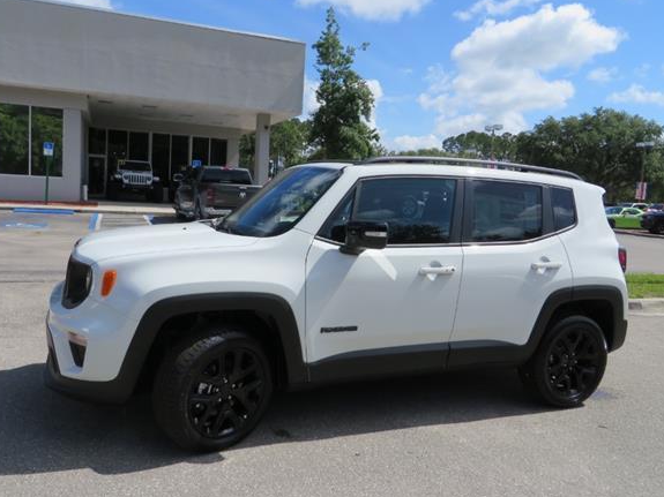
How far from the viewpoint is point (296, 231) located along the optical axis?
12.4ft

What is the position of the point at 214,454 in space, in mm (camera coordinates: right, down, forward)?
(-723, 1268, 3616)

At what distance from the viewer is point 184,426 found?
11.3ft

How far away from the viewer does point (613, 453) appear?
3983 millimetres

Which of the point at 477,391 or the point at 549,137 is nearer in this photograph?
the point at 477,391

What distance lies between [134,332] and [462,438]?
90.3 inches

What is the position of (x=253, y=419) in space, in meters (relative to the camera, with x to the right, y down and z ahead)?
(-0.50, 1.08, 3.73)

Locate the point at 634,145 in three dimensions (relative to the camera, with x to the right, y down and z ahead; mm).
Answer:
(30751, -10455, 60577)

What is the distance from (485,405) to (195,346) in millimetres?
2455

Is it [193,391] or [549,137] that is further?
[549,137]

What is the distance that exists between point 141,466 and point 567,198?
3694 mm

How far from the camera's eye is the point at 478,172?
4.43 metres

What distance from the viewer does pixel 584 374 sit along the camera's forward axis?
4.78m

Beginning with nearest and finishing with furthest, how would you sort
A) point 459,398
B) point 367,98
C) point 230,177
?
point 459,398, point 230,177, point 367,98

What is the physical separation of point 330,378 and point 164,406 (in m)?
1.06

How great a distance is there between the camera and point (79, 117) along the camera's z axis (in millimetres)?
23293

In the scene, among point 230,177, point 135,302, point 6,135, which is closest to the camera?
point 135,302

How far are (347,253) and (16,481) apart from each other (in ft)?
7.49

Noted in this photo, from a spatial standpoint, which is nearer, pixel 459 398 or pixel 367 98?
pixel 459 398

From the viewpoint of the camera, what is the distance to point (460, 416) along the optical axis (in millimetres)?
4436

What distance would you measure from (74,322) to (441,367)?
2472 millimetres

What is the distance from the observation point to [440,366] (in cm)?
423

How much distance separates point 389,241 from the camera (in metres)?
4.02
